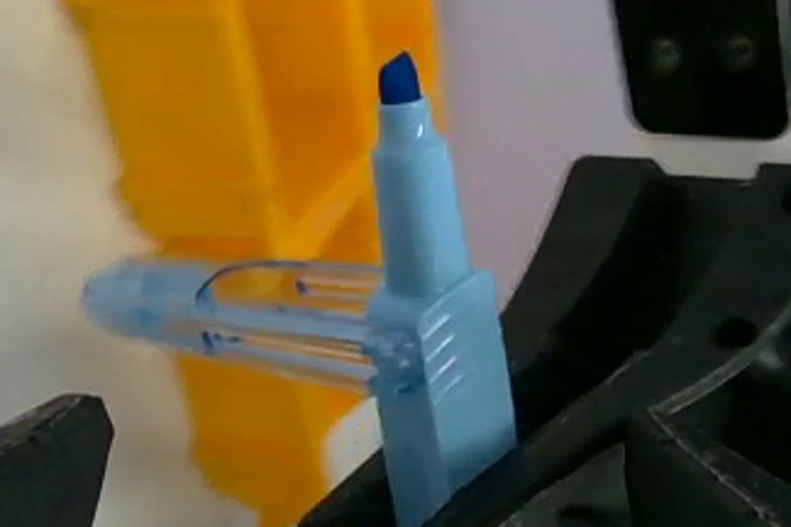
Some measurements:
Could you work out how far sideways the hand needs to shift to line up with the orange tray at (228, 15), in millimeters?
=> left: 60
